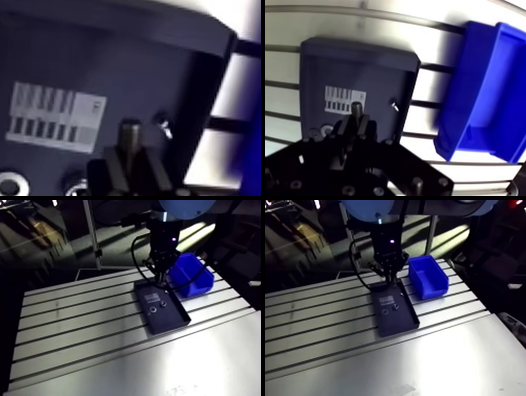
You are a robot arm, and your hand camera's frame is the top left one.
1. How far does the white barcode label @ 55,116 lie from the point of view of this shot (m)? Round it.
0.24 m
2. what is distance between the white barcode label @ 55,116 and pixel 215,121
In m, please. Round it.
0.10 m
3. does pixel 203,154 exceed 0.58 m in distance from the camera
No
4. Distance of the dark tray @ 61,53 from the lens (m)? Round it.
0.22 m
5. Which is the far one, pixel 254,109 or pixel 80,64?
Pixel 254,109
